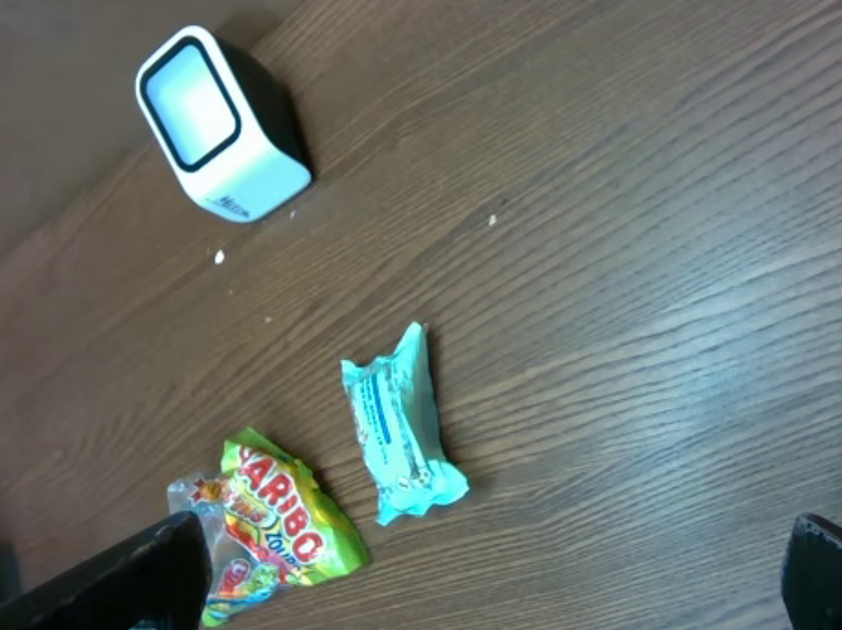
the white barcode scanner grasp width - 4.2 inches.
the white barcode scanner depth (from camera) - 17.4 inches.
